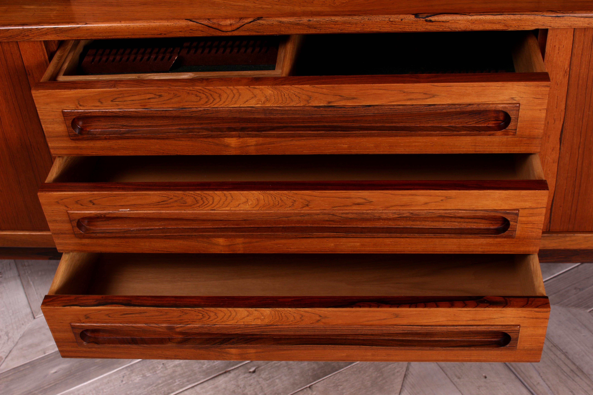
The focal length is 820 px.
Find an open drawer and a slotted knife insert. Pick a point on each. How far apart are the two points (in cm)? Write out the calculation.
Open drawer: at (310, 103), depth ≈ 89.5 cm
Slotted knife insert: at (179, 55), depth ≈ 101.4 cm
Difference in the image plane ≈ 17.5 cm
Depth difference = 101.4 − 89.5 = 11.9 cm
Distance = √(difference in the image plane² + depth difference²) = √(17.5² + 11.9²) = 21.2 cm
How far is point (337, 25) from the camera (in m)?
0.918
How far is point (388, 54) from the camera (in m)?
1.092
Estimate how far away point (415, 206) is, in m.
0.908
